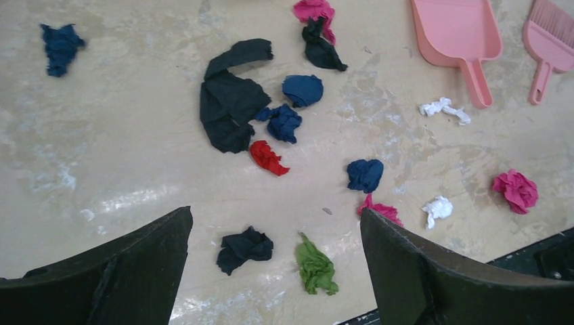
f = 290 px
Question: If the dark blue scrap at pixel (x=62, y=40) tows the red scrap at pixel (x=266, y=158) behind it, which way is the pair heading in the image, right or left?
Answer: left

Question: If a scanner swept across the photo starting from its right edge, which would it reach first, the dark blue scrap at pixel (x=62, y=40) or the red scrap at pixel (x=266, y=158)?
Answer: the red scrap

